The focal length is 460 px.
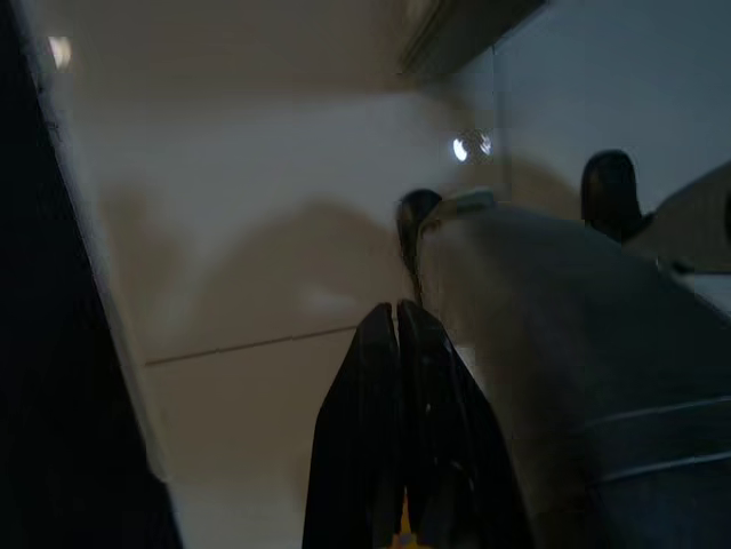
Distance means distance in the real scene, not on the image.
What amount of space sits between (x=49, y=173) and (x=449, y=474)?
64.9cm

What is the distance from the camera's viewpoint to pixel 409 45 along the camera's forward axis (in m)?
0.514

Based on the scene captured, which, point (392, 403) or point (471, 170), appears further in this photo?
point (471, 170)

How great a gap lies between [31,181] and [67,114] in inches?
3.63

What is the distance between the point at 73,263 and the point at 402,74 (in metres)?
0.479

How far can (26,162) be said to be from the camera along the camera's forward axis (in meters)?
0.539

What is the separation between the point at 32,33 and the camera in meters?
0.533

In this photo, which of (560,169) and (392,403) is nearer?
(392,403)

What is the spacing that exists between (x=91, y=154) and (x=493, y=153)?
1.691 ft

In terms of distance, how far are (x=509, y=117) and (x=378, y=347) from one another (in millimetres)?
583

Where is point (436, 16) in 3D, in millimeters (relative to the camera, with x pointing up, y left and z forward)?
(223, -61, 390)

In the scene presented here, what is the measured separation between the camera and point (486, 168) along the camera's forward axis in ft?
2.002

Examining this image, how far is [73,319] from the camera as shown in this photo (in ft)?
1.867

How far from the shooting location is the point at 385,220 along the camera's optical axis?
2.016 ft

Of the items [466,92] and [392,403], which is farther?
[466,92]

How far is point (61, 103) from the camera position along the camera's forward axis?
21.65 inches

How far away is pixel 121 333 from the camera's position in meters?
0.612

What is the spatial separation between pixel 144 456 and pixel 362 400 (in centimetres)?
68.9

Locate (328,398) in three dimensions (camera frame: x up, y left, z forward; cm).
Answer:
(-2.2, 0.7, 8.0)

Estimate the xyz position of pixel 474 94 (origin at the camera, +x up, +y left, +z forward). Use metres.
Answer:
(0.232, -0.139, 0.583)

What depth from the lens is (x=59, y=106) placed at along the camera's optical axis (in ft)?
1.807
